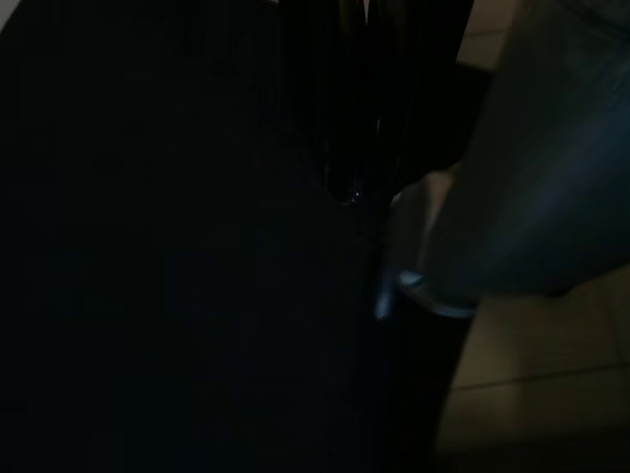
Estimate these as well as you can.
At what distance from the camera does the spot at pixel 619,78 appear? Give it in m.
0.139 meters

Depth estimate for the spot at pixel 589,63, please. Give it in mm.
143 millimeters

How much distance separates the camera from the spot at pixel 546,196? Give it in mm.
137 millimeters

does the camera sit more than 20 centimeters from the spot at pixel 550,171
no

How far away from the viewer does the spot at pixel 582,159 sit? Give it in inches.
5.3 inches

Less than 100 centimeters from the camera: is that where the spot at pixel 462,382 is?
yes

